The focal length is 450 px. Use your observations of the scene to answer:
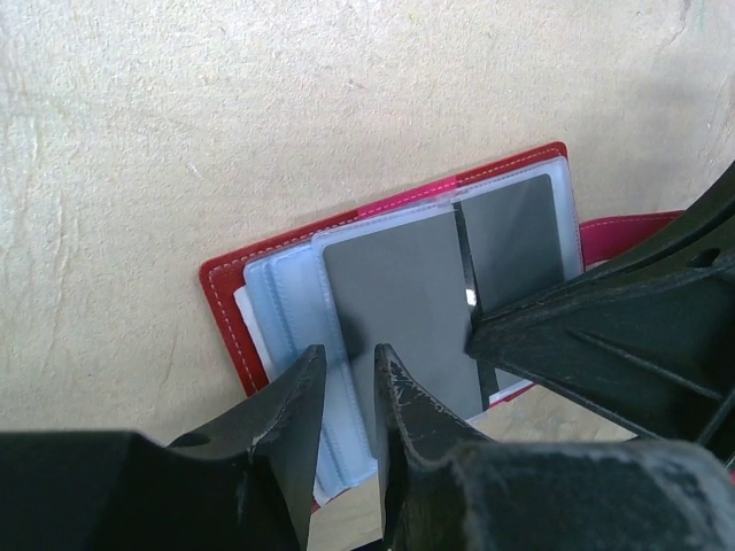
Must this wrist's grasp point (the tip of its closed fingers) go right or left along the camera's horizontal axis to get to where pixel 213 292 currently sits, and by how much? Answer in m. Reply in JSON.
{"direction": "left", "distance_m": 0.042}

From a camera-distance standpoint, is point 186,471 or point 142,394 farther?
point 142,394

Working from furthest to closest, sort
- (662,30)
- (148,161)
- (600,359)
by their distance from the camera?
(662,30) > (600,359) > (148,161)

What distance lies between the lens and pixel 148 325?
0.138 m

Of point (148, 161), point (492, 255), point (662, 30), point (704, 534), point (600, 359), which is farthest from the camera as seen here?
point (662, 30)

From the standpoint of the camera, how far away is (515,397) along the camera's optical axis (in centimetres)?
21.2

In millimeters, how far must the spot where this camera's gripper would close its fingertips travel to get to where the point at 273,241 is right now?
45

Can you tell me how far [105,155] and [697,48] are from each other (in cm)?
27.7

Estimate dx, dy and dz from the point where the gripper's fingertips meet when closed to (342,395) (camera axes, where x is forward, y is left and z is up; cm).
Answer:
(1.0, 0.3, -1.6)

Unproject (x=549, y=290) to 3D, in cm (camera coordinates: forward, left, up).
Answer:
(16.9, -6.7, -0.4)

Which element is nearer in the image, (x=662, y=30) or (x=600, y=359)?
(x=600, y=359)

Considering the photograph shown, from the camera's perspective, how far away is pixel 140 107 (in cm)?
12.8

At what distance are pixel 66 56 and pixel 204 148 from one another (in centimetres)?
4.1

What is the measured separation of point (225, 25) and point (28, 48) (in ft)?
0.169

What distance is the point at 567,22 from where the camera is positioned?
0.621ft

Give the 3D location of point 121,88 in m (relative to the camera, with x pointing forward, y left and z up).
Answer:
(0.125, 0.071, 0.054)

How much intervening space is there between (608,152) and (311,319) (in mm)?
165

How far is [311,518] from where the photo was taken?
175mm

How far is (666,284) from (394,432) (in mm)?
107

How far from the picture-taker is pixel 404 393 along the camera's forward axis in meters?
0.099

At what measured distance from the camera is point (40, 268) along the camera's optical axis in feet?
0.406

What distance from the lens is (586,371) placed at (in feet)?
0.508

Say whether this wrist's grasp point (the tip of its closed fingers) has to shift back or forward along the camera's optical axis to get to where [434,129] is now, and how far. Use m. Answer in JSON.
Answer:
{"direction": "forward", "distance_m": 0.022}

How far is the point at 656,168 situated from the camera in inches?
9.01

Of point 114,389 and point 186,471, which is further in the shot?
point 114,389

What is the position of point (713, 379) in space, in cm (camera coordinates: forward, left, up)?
(13.9, -10.7, -3.1)

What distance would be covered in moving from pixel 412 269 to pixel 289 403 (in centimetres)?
8.1
